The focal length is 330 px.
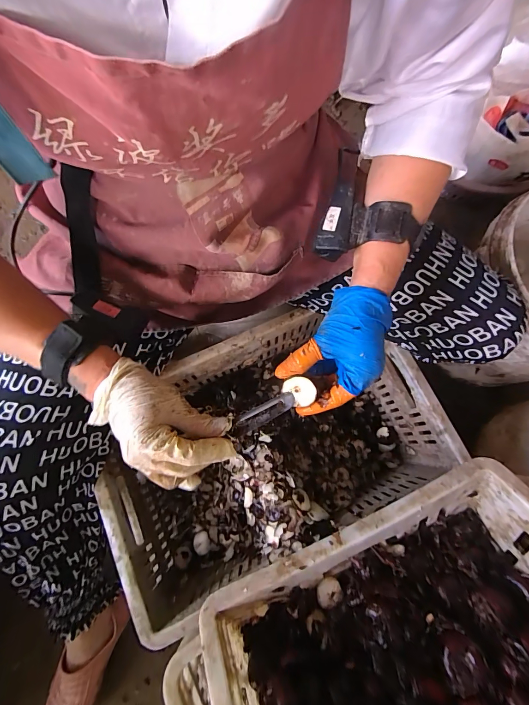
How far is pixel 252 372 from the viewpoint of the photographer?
60.3 cm

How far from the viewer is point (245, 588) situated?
321 millimetres

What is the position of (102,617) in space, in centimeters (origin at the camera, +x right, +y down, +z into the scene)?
(-27.2, 44.5, 55.9)

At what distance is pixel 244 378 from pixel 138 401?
31.7 cm

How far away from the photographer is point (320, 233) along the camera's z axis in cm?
32.0

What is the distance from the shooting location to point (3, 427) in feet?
1.20

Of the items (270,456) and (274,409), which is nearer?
(274,409)

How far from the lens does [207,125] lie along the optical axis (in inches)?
7.91

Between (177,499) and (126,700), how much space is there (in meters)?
0.38

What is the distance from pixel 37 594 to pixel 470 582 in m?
0.57

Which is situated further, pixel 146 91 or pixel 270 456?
pixel 270 456

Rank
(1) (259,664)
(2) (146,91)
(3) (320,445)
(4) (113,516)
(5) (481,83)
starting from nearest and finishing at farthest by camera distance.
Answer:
(2) (146,91), (5) (481,83), (1) (259,664), (4) (113,516), (3) (320,445)

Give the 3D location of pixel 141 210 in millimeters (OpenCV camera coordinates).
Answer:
(-120, -139, 324)

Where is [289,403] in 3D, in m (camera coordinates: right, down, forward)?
(0.024, 0.049, 0.322)

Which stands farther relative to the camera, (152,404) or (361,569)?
(361,569)

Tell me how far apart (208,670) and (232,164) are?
427 mm

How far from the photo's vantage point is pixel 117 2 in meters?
0.16

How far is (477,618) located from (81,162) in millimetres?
553

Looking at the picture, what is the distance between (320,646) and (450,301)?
0.40 meters

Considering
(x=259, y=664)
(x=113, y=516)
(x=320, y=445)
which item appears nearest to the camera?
(x=259, y=664)

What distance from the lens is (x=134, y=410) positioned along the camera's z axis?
0.29 m

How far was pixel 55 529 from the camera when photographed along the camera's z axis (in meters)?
0.43

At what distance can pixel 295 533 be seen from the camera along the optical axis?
0.43 meters
